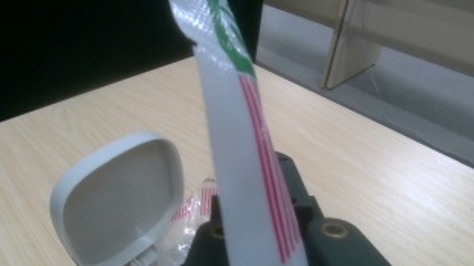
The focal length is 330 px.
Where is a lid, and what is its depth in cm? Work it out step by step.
Location: (116, 199)
Edge pixels: (61, 240), (180, 161)
Apparent size = √((180 - 61)² + (240 - 161)²) = 143 px
Actual size ≈ 7.4 cm
Distance from the camera = focal length × actual size / apparent size = 330 × 7.4 / 143 = 17.1 cm
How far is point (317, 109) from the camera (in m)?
0.53
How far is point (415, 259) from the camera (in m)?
0.33
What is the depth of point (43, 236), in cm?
32.8
